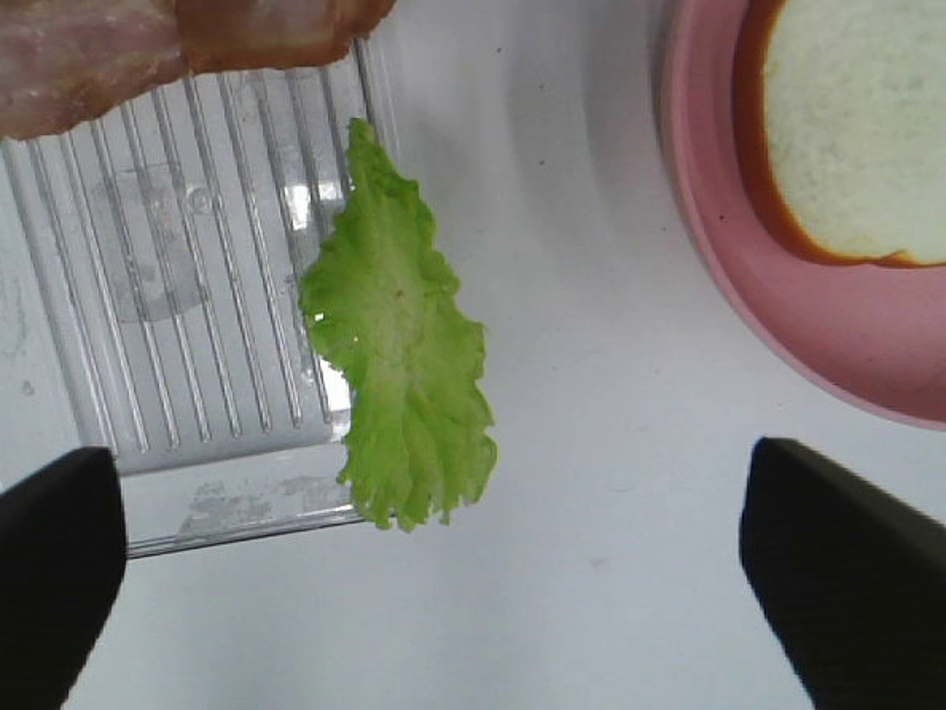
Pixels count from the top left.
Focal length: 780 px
Trimming one side off the image so that the part of the plate at pixel column 859, row 327 is cut out, which side goes, the right or left?
a) right b) left
a
If the gripper moves right in the camera's view, relative to the bread slice at pixel column 841, row 45 is it heading toward it or away from it?
a) away from it b) toward it
b
Would someone who claims the bread slice at pixel column 841, row 45 lies left of the image centre be mistaken?
a) no b) yes
b
To reach the plate at pixel column 859, row 327 from the image centre, should the gripper move away from or towards the image's left edge?
a) away from b) towards
a
